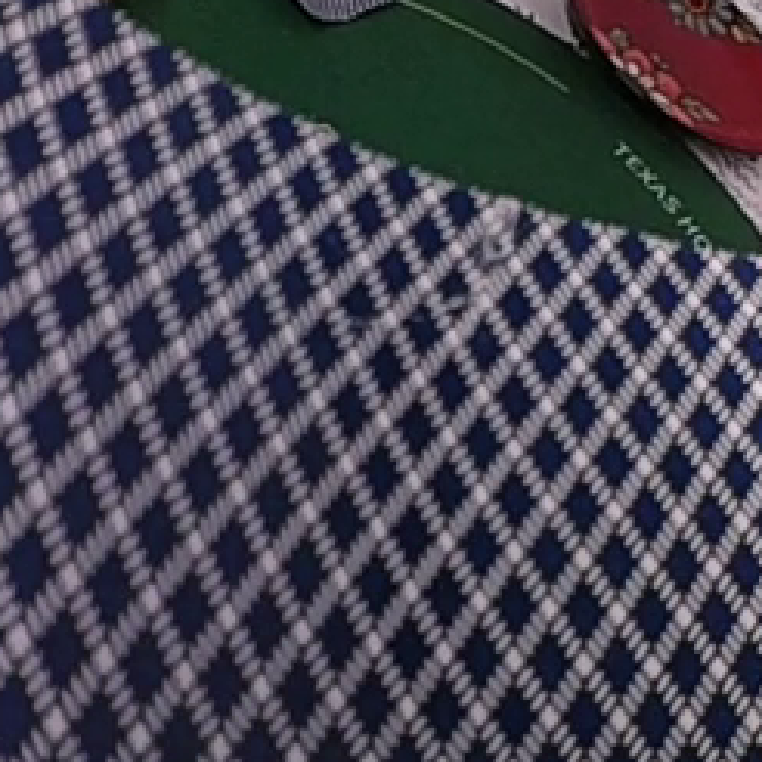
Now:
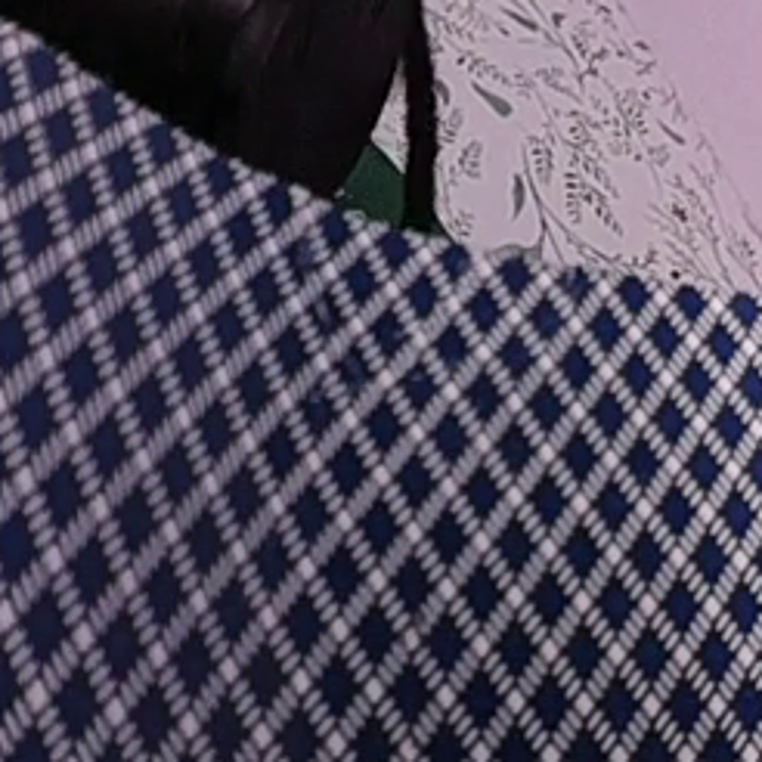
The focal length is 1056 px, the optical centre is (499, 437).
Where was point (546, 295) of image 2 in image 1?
moved
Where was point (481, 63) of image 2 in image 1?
out of view
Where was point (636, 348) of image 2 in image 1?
moved
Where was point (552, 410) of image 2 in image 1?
moved
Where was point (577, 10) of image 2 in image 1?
out of view
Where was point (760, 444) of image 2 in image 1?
moved
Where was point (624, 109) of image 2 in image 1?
out of view
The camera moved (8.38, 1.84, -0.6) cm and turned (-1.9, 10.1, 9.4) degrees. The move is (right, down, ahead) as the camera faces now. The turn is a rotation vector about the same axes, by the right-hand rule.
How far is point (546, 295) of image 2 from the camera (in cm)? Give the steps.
Same point in image 1: it moved, so can't triangulate
Estimated depth ≈ 6.7 cm
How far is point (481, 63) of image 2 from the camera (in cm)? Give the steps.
Same point in image 1: out of view, so can't triangulate
Estimated depth ≈ 63.3 cm
